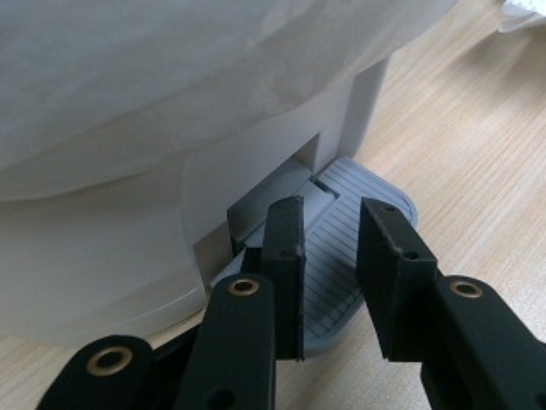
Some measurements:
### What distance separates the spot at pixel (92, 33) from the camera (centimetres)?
2.9

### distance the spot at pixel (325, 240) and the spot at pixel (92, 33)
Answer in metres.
0.083

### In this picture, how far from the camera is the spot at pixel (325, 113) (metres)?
0.110

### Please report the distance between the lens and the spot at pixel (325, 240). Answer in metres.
0.104

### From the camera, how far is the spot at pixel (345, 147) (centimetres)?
13.3

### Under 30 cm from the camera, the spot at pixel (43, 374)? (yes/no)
yes

